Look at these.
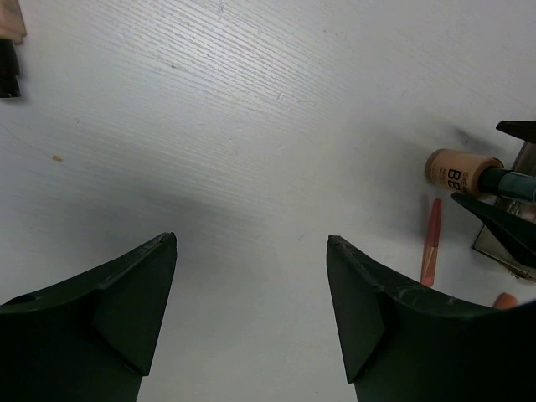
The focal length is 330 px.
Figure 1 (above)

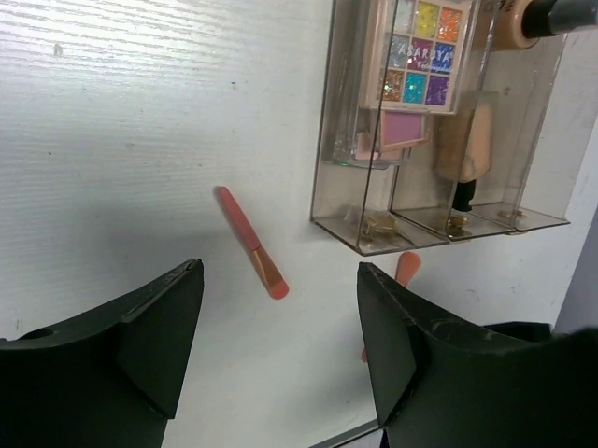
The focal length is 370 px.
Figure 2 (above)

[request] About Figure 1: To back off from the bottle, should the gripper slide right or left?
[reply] Left
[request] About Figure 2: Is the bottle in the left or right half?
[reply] Right
